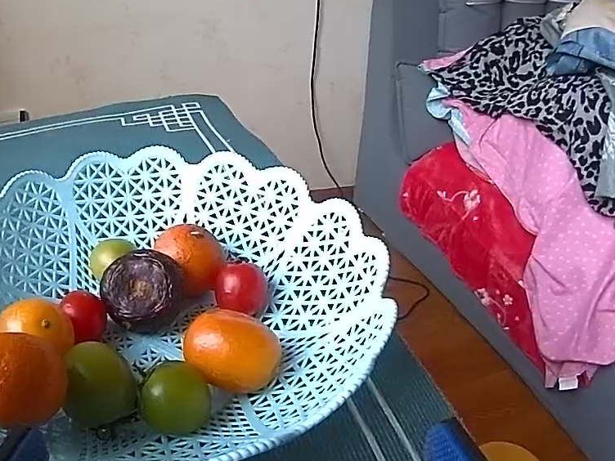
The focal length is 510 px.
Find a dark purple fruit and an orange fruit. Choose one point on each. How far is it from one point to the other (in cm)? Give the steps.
Dark purple fruit: pixel (143, 284), depth ≈ 23.6 cm
Orange fruit: pixel (234, 351), depth ≈ 20.4 cm
Offset in the image plane ≈ 5.1 cm
Depth offset = 23.6 - 20.4 = 3.2 cm
Total distance = √(offset in the image plane² + depth offset²) = √(5.1² + 3.2²) = 6.0 cm
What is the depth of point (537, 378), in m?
1.067
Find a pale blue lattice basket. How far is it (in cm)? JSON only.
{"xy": [16, 243], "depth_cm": 25.9}
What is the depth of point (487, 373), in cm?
116.4
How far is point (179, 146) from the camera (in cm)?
43.4
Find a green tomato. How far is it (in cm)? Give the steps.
Pixel: (175, 391)
Opposite edges: (175, 361), (175, 435)
Apparent span = 435 - 361 = 74 px
True span ≈ 2.9 cm
Distance from the camera = focal length · true span / apparent span = 510 · 2.9 / 74 = 20.0 cm
